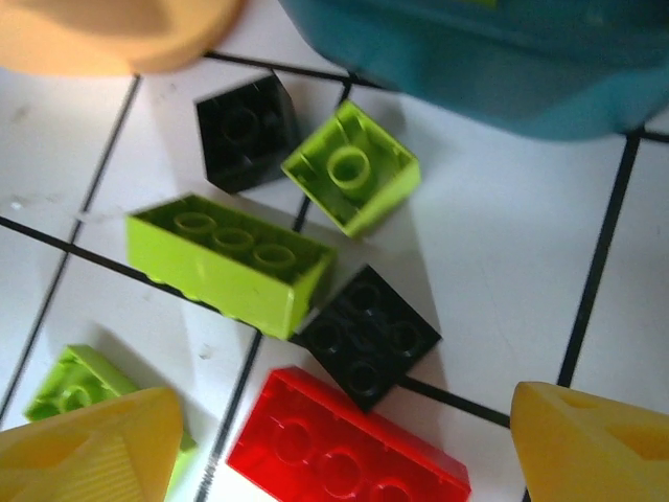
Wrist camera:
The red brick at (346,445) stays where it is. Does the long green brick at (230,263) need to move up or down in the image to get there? Down
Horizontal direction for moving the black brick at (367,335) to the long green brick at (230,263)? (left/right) Left
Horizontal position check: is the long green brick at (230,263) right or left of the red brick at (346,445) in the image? Left
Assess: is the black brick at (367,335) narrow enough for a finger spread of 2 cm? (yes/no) No
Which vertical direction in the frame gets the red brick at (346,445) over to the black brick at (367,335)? Up
